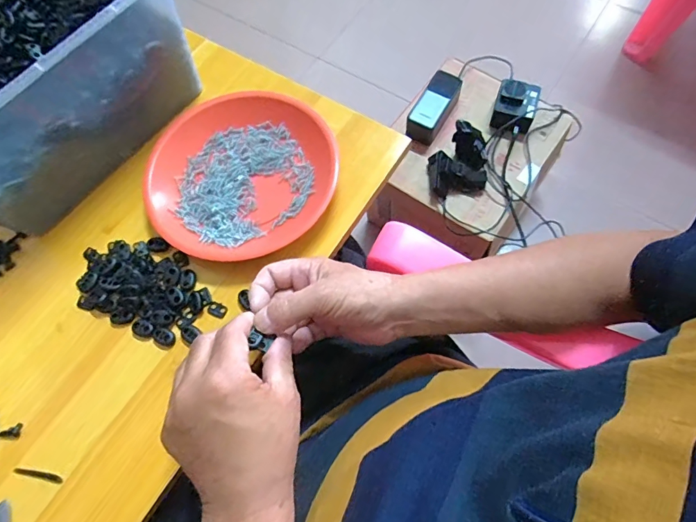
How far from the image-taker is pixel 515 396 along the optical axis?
26.9 cm

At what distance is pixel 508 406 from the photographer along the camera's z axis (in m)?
0.267

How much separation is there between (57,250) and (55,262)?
14 millimetres

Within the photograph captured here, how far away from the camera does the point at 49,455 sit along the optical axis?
38.5cm

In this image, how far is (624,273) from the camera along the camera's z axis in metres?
0.335

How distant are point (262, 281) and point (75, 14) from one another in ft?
1.305

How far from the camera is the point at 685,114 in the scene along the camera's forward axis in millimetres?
1321

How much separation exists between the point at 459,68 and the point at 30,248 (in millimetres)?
758

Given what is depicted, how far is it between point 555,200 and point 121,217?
2.831 feet

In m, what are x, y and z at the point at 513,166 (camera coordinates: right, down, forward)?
(0.300, -0.169, 0.742)

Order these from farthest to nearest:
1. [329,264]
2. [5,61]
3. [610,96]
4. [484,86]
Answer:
[610,96], [484,86], [5,61], [329,264]

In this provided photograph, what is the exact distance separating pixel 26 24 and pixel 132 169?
0.220m

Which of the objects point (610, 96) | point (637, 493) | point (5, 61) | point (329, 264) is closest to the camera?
point (637, 493)

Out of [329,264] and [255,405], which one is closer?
[255,405]

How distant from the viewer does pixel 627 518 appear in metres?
0.164

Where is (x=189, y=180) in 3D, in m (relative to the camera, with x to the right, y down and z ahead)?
(-0.167, -0.086, 0.464)

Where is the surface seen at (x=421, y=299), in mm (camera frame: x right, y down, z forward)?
(60, 31, 338)

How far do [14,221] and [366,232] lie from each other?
657 millimetres

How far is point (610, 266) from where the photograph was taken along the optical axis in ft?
1.117

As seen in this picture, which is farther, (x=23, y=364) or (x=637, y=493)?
(x=23, y=364)

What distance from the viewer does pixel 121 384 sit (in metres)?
0.418

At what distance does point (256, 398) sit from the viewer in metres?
0.278
